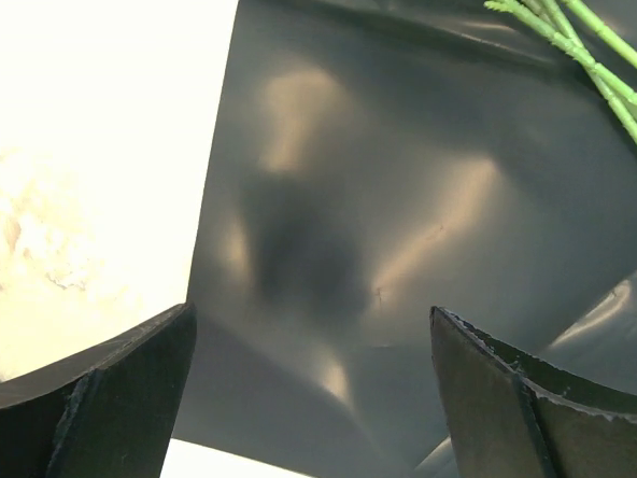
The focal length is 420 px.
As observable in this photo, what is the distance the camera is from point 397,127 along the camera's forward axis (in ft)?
0.71

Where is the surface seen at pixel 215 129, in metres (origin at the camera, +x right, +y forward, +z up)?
(-0.052, 0.217, 0.056)

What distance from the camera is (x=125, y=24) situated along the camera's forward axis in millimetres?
206

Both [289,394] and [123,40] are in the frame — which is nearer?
[123,40]

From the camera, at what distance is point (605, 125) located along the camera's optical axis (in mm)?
214

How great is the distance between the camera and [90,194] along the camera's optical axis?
224mm

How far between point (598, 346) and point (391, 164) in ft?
0.55

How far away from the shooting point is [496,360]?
0.09 meters

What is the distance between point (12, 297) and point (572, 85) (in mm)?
321

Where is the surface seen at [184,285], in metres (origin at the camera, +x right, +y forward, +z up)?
(-0.074, 0.234, -0.026)

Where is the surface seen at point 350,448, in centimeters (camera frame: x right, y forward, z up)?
(2.0, 25.7, -13.0)

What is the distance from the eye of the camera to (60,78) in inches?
8.33

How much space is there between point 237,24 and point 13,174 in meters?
0.14

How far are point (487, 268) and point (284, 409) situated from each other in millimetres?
145

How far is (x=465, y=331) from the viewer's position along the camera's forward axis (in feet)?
0.37

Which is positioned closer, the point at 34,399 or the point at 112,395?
the point at 34,399

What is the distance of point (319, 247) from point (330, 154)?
50mm

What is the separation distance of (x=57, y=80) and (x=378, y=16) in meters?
0.16

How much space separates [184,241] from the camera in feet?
0.75

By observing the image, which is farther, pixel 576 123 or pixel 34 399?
pixel 576 123

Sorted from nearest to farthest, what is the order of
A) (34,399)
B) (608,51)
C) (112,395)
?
(34,399) → (112,395) → (608,51)

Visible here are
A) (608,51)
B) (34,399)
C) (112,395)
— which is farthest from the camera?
(608,51)

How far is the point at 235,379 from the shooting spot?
0.25 m
